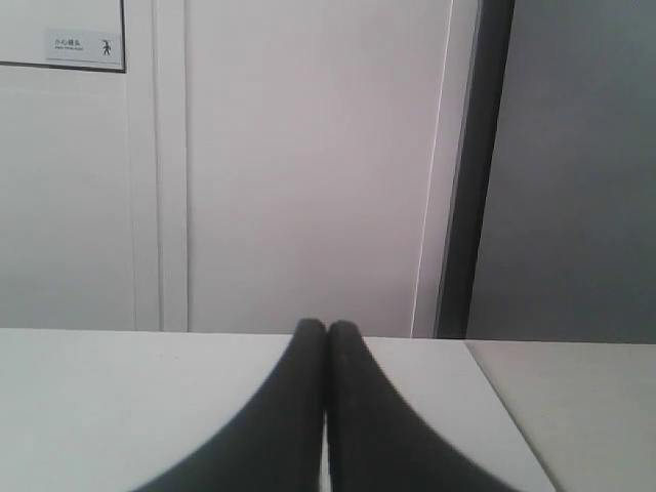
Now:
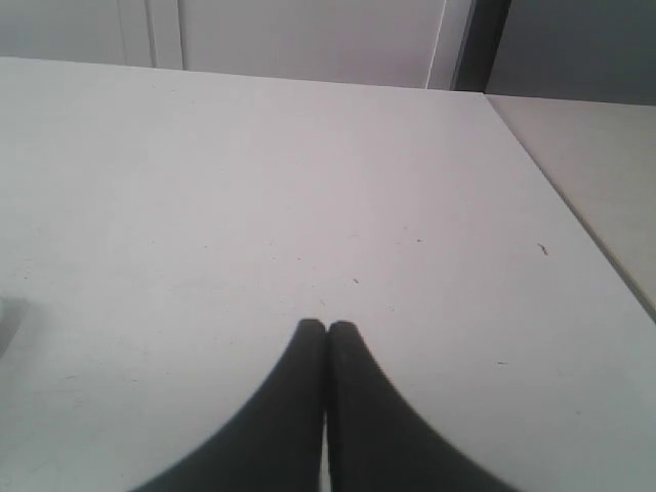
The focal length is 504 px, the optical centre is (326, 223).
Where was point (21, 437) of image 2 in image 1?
out of view
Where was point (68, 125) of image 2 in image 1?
[87, 410]
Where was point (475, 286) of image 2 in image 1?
out of view
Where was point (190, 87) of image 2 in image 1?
[200, 353]
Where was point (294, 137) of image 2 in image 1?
hidden
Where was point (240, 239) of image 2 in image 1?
out of view
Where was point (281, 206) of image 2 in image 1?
out of view
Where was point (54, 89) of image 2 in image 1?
[77, 365]
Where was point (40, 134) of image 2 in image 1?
[61, 424]
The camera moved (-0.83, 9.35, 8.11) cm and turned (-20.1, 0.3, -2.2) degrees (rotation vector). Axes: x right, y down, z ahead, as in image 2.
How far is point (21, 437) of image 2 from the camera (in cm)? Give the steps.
Match in image 1: out of view, so can't triangulate
Estimated depth: about 25.6 cm
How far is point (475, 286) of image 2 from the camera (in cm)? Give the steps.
Match in image 1: out of view, so can't triangulate
Estimated depth: about 37.6 cm
